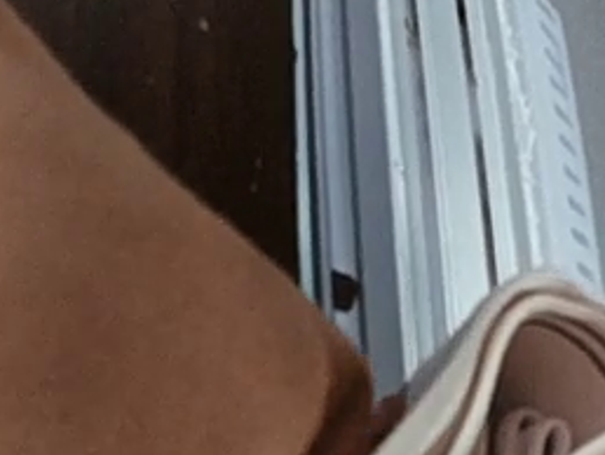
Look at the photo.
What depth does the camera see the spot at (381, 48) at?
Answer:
17.3 cm
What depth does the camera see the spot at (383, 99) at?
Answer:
17.0 cm
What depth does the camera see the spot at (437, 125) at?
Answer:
18.7 cm
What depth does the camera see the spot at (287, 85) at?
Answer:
14.0 cm
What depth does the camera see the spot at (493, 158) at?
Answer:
20.7 cm
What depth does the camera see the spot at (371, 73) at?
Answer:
17.0 cm
